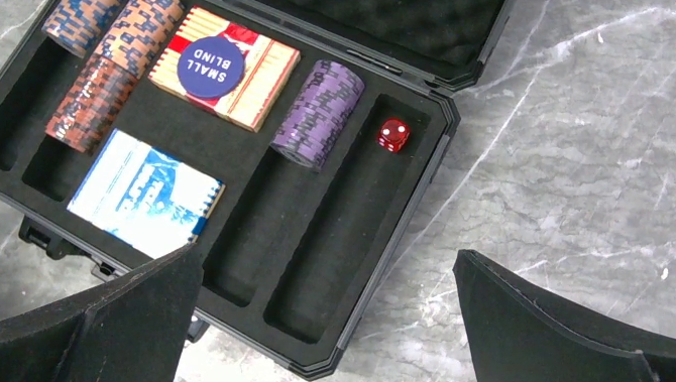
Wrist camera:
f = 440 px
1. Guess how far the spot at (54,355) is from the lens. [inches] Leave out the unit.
3.0
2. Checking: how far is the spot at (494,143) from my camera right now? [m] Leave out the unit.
0.343
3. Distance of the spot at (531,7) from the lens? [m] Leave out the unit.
0.358
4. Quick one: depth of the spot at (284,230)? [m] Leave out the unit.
0.312
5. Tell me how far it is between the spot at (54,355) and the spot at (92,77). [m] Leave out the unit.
0.289
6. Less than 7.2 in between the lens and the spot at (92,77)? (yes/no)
No
